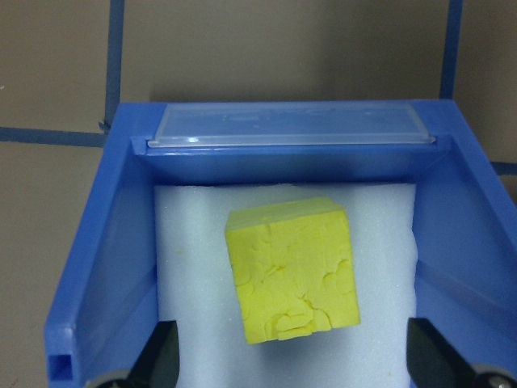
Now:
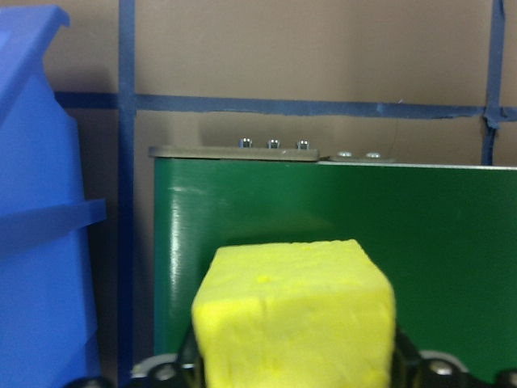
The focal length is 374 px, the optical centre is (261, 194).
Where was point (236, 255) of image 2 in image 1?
moved
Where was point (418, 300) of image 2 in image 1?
out of view
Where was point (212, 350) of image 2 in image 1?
moved
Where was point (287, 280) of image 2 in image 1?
moved
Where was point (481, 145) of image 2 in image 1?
out of view
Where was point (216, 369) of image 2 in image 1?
moved
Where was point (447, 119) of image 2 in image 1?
out of view
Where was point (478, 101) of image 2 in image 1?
out of view
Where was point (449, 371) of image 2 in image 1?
on the gripper
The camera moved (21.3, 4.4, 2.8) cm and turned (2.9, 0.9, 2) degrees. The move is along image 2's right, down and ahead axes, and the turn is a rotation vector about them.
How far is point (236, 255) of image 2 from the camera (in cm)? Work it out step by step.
Match in image 1: it moved, so can't triangulate
Estimated depth ≈ 16.1 cm
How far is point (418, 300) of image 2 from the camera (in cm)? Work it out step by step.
Match in image 1: out of view, so can't triangulate
Estimated depth ≈ 18.8 cm
